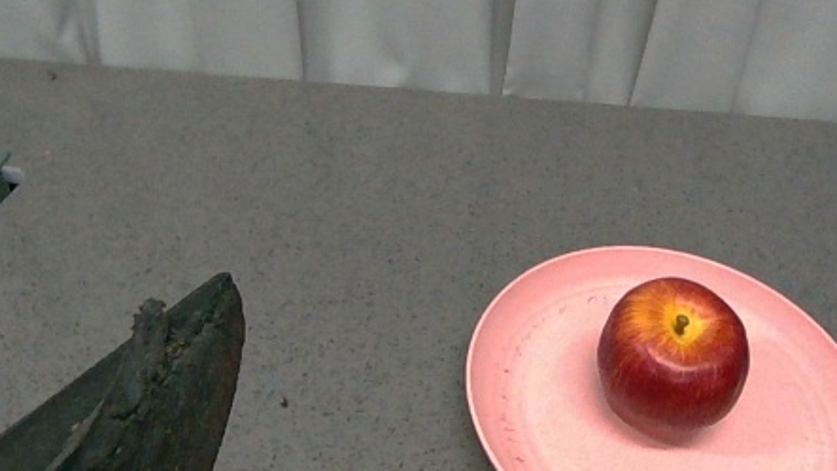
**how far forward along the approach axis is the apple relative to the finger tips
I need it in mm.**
203 mm

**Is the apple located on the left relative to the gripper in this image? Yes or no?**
no

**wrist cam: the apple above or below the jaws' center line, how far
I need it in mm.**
206 mm down

